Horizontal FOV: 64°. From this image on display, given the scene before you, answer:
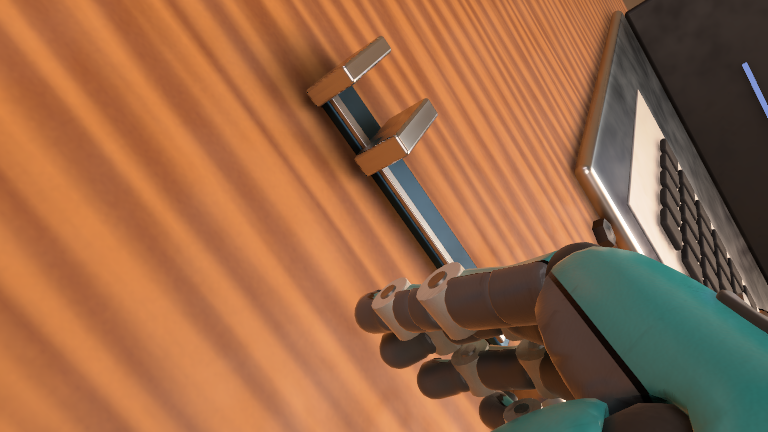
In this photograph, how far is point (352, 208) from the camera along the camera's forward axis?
29.2cm

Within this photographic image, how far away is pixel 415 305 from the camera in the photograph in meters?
0.116

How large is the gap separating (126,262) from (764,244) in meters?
1.196

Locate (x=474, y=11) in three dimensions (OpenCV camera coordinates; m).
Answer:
(0.077, -0.173, 0.519)

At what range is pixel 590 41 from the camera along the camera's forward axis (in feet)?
2.694

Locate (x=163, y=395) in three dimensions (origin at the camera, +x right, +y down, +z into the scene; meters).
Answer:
(-0.067, 0.055, 0.187)

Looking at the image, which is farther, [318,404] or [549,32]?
[549,32]

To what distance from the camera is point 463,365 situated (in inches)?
5.21

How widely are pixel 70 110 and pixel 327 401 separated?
137 mm

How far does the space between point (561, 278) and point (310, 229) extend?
191 millimetres

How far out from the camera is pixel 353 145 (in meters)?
0.306

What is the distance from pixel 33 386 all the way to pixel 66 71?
0.101m

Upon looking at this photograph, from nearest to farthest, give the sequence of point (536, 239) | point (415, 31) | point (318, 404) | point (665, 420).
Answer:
1. point (665, 420)
2. point (318, 404)
3. point (415, 31)
4. point (536, 239)

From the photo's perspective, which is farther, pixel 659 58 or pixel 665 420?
pixel 659 58

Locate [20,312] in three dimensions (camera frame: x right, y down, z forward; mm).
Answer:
(-97, 26, 164)

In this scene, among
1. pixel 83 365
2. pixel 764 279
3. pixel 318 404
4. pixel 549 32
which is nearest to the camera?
pixel 83 365

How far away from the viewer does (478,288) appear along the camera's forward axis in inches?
4.00

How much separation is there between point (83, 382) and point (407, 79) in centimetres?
26.8

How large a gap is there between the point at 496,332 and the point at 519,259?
0.293m

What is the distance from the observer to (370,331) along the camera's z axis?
0.134 m

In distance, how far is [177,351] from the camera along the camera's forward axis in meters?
0.195

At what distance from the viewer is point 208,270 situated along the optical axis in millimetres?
216

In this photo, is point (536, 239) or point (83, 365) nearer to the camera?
point (83, 365)
